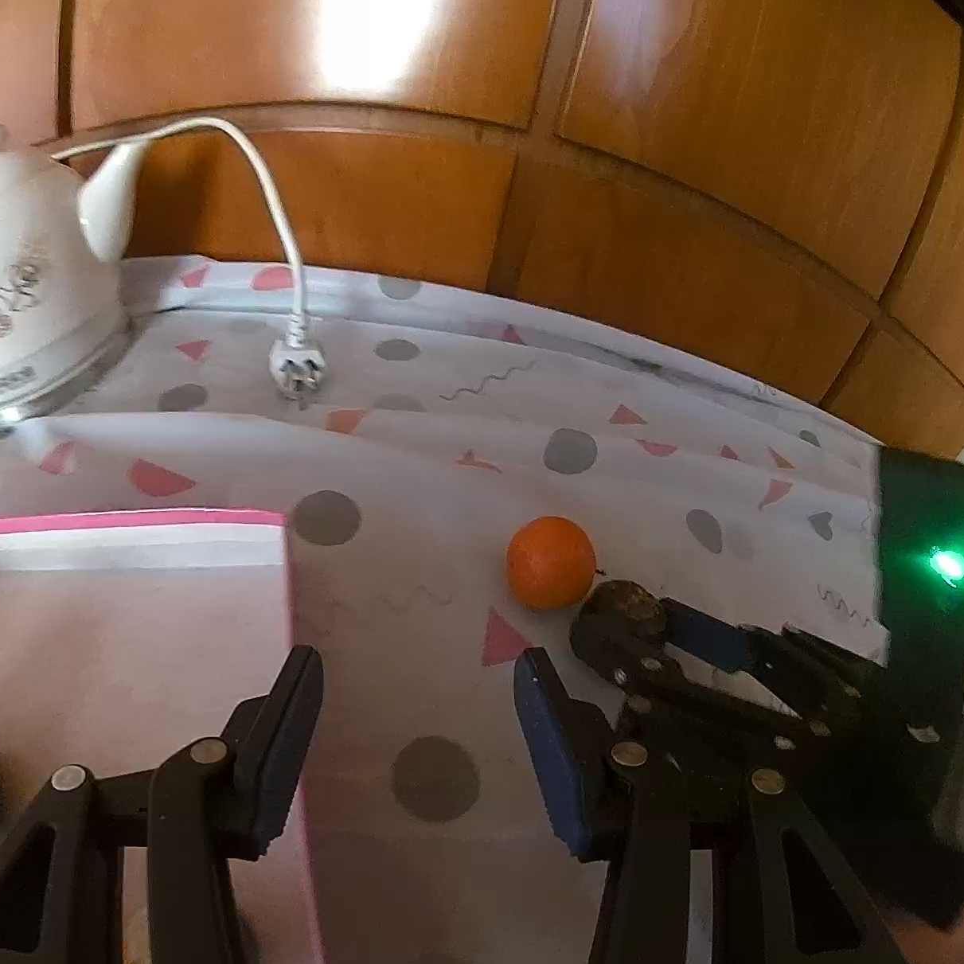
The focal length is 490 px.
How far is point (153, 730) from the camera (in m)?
0.142
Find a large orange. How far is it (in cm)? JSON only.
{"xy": [550, 563], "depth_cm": 18.4}
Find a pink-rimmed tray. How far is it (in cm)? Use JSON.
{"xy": [95, 639], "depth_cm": 15.7}
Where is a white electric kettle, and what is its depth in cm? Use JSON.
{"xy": [20, 316], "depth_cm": 19.0}
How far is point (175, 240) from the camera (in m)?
0.313
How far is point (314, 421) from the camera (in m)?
0.250
